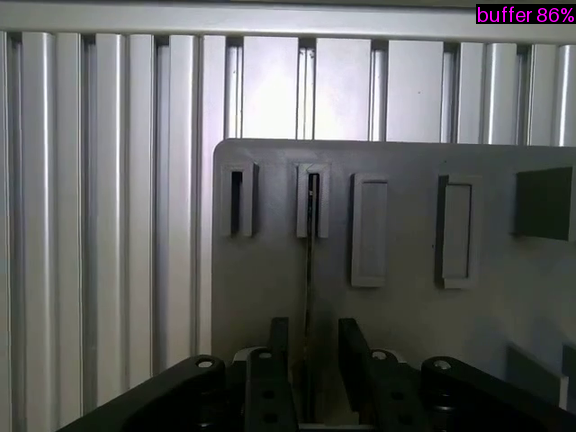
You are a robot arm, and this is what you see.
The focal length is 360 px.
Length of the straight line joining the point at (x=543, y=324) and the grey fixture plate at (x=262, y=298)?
15.3 cm
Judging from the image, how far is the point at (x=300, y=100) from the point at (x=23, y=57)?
15.3 cm
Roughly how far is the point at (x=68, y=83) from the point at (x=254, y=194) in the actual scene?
12.3 cm
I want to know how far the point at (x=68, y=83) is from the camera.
19.2 cm
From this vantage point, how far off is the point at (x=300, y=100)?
19.7 cm
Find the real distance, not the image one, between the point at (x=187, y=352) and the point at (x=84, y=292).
6.7 cm
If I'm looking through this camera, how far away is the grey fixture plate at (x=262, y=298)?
18.9 cm
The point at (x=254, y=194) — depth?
17.3 cm
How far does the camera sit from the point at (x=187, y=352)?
19.8 cm
